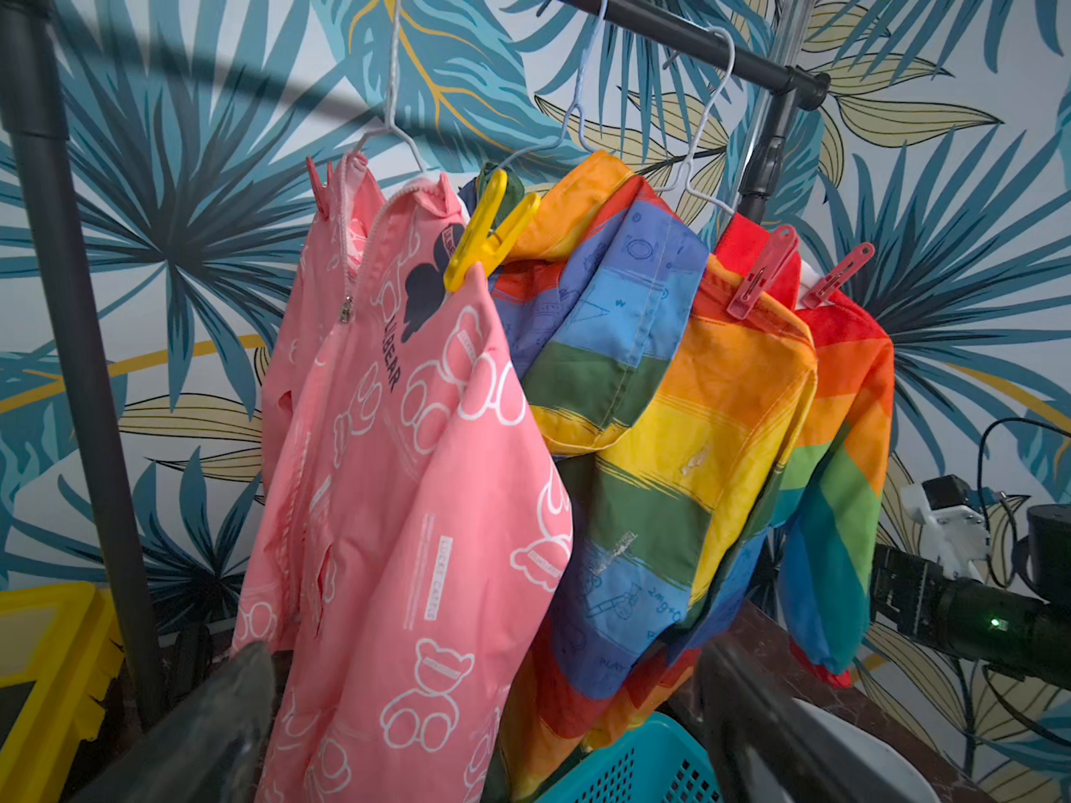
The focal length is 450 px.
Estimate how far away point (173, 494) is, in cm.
56.5
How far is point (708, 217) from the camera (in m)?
0.85
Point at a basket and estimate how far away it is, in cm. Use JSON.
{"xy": [656, 767], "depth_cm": 47.2}
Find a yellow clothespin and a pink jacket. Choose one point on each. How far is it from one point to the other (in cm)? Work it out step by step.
Yellow clothespin: at (482, 246), depth ~ 20.1 cm
Pink jacket: at (411, 553), depth ~ 20.1 cm
Gap in the image plane ~ 13.2 cm
Depth gap = 20.1 - 20.1 = 0.0 cm
Total distance = sqrt(gap in the image plane**2 + depth gap**2) = sqrt(13.2**2 + 0.0**2) = 13.2 cm
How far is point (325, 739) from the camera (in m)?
0.24
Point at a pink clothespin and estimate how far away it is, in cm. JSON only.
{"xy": [781, 246], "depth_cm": 27.1}
